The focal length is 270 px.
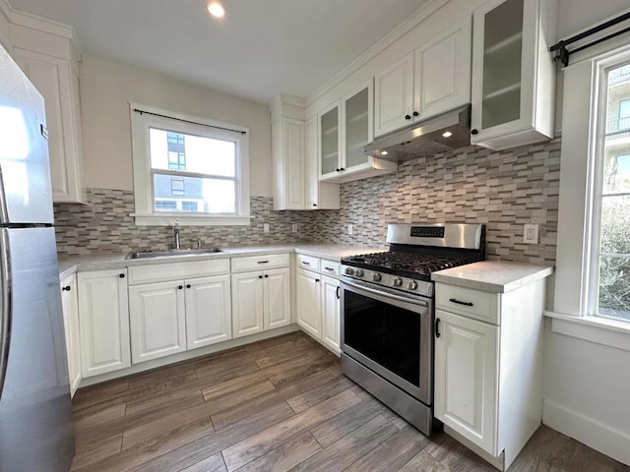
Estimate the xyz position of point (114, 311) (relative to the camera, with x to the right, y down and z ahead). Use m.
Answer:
(-1.47, 0.55, 1.99)

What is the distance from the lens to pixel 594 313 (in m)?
1.46

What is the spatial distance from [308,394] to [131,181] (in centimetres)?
240

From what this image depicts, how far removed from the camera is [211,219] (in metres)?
2.90

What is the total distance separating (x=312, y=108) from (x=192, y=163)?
1416mm

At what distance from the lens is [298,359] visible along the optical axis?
2.34 m

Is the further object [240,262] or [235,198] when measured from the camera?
[235,198]

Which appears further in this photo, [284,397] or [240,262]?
[240,262]

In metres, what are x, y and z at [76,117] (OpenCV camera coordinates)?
(-1.86, -0.92, 2.11)

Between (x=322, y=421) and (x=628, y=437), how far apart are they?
1522 millimetres

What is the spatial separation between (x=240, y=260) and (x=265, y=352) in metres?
0.87

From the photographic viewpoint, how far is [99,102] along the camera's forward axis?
236 cm

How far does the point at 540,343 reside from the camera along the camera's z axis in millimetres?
1544

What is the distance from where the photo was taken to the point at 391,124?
6.68 ft

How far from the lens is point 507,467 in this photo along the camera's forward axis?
1.30 m

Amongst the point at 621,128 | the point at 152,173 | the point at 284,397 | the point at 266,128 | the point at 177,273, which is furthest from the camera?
the point at 266,128

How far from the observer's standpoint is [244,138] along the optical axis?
3082 millimetres

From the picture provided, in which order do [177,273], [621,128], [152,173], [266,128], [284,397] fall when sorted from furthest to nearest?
[266,128] → [152,173] → [177,273] → [284,397] → [621,128]

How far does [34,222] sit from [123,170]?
174cm

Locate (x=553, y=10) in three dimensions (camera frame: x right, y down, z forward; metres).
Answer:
(1.24, -1.18, 1.42)

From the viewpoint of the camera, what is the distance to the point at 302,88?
282cm

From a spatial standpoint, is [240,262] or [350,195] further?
[350,195]

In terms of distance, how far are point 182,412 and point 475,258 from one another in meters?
2.13
